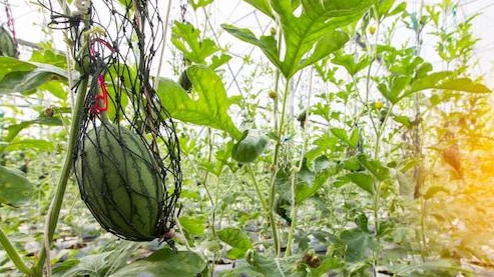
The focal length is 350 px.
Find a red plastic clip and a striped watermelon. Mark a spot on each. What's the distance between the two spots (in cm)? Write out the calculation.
Red plastic clip: at (100, 82), depth ≈ 59.0 cm
Striped watermelon: at (120, 182), depth ≈ 55.9 cm
Difference in the image plane ≈ 17.5 cm
Depth difference = 59.0 − 55.9 = 3.1 cm
Straight-line distance = √(difference in the image plane² + depth difference²) = √(17.5² + 3.1²) = 17.8 cm
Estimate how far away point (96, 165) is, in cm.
55.9
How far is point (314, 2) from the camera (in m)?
0.645
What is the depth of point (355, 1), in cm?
62.0
